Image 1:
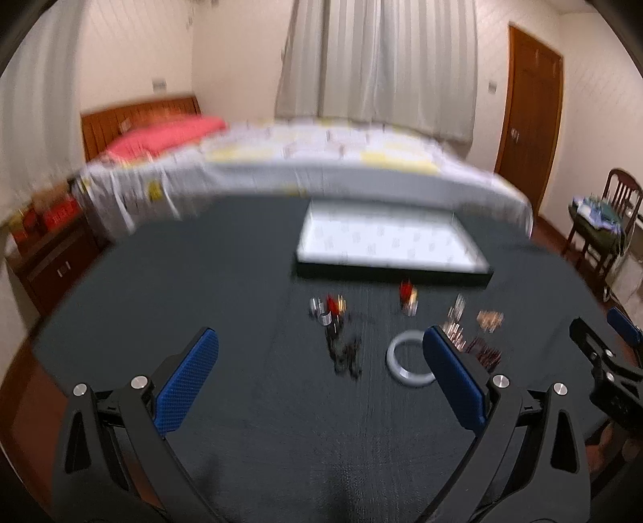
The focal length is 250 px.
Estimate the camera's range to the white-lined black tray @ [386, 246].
0.448 m or so.

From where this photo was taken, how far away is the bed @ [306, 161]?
I'd estimate 0.705 m.

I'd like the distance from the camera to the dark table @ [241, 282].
About 0.360 m from the camera.

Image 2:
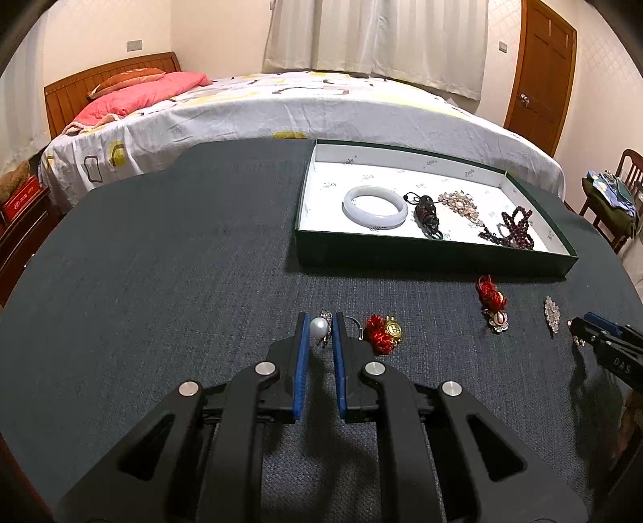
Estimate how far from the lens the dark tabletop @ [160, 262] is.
It's roughly 0.193 m from the lens.

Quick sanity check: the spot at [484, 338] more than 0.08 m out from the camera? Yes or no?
Yes.

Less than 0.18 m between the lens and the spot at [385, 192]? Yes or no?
No.

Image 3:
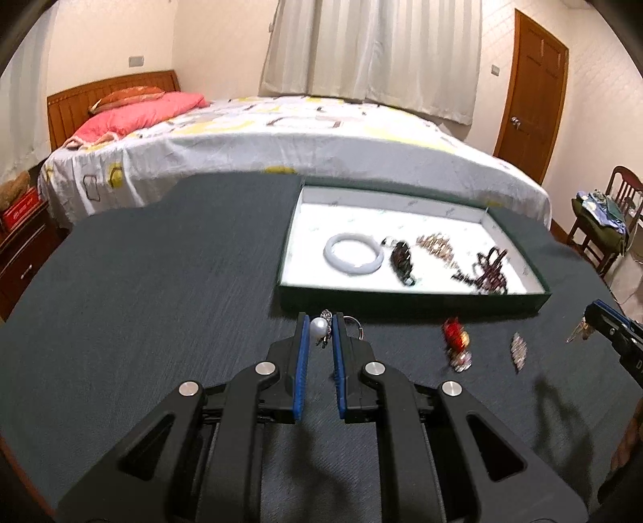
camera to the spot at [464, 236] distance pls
It's about 0.342 m away.

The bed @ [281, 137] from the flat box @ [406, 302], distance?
~0.483 m

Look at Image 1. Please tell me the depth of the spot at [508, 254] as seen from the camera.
Roughly 0.446 m.

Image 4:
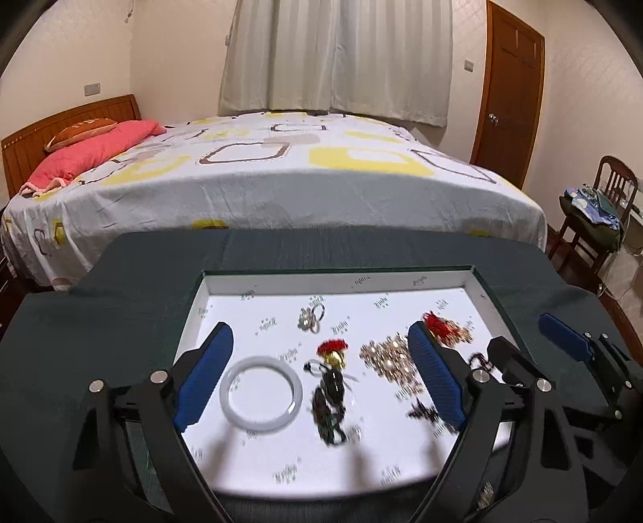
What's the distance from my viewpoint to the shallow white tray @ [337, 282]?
0.268 m.

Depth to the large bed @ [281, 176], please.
It's 0.421 m away.

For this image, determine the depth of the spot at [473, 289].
Its depth is about 0.270 m.

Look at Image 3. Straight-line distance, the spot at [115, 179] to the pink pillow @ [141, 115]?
0.509 m

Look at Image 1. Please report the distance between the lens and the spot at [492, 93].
The spot at [492, 93] sits about 1.430 m away.

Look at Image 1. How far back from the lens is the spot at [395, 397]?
I'd say 0.220 m.

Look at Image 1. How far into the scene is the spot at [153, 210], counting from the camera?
Its depth is about 0.792 m.

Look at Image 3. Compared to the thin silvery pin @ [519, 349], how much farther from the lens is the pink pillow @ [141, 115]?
0.589 m farther.

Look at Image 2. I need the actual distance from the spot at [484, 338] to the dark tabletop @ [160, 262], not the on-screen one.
Somewhere around 0.279 m.

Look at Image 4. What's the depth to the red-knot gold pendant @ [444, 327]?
Maybe 0.231 m.

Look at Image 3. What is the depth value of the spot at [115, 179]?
Looks like 0.548 m.

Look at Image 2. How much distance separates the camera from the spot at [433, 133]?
Somewhere near 0.470 m.

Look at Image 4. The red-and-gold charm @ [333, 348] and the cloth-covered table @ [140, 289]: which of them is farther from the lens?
It would be the cloth-covered table.

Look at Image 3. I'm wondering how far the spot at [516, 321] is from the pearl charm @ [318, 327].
Straight line: 0.252 m.

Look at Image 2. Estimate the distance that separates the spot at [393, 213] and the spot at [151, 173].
Roughly 0.390 m in a straight line.

